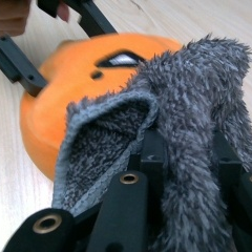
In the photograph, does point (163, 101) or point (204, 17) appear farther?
point (204, 17)

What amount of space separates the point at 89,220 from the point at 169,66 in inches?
2.64

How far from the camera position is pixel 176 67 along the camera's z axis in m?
0.095

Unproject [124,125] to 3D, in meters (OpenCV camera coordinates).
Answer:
(0.000, 0.000, 0.097)

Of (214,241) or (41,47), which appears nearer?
(214,241)

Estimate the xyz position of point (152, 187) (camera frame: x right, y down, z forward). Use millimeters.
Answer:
(9, 20, 74)

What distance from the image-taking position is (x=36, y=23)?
13.65 inches

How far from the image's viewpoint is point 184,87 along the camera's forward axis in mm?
89

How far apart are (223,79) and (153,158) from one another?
0.156 feet

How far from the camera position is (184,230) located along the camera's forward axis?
0.210 feet

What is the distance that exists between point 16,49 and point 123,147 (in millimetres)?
93

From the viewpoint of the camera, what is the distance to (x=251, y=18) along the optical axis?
0.347 metres

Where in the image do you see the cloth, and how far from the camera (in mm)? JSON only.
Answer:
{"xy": [188, 89], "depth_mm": 88}

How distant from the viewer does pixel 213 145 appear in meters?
0.079

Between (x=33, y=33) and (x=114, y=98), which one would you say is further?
(x=33, y=33)

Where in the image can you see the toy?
(62, 83)

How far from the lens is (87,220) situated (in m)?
0.068

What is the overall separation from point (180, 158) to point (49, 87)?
0.304 feet

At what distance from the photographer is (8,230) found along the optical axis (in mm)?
159
